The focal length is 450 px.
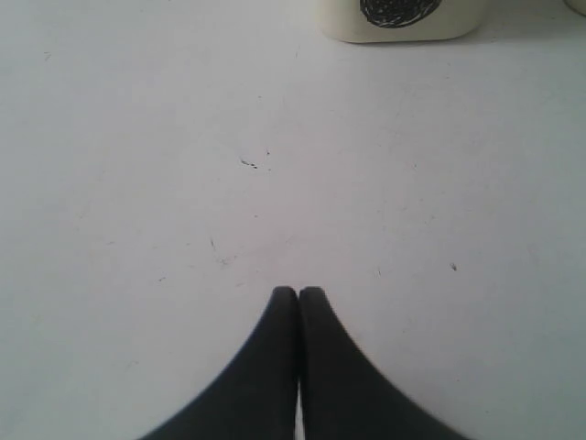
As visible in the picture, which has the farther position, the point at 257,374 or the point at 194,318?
the point at 194,318

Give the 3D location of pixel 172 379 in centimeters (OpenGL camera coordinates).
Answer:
(-5.6, -8.4, -21.4)

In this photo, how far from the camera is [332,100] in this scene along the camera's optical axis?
1.178 ft

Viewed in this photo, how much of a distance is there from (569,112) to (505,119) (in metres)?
0.05

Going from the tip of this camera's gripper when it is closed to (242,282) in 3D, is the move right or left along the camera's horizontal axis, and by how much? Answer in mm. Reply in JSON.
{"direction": "left", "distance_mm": 29}

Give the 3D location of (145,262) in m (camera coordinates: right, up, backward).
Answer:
(-0.084, -0.036, -0.260)

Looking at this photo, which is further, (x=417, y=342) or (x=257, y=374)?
(x=417, y=342)

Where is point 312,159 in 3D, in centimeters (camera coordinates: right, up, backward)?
(1.5, 2.8, -31.3)

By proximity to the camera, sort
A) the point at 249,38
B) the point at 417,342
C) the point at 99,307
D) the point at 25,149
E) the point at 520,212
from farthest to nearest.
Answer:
the point at 249,38 → the point at 25,149 → the point at 520,212 → the point at 99,307 → the point at 417,342

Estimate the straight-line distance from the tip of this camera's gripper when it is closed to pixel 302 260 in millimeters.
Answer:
135

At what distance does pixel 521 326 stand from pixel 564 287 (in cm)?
3.6

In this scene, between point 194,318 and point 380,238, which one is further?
point 380,238

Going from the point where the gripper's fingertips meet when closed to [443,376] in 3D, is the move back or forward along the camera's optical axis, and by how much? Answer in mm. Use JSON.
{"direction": "forward", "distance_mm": 87}

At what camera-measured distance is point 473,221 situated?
0.876 feet

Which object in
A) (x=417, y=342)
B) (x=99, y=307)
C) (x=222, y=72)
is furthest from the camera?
(x=222, y=72)

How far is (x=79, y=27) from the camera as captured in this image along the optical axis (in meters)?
0.48

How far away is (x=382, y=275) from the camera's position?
24.5 cm

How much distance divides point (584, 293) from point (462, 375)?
8.2cm

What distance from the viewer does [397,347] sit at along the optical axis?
0.22 meters

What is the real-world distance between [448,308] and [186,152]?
0.667 ft

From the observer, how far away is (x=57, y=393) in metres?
0.21

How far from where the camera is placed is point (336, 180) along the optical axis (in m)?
0.30

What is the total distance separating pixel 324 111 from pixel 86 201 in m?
0.18

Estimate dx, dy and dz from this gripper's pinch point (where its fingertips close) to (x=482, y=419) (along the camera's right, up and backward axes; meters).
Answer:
(0.079, -0.061, -0.074)

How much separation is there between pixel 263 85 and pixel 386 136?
0.12m

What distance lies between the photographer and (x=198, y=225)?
0.28 m

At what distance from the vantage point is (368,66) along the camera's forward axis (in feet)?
1.28
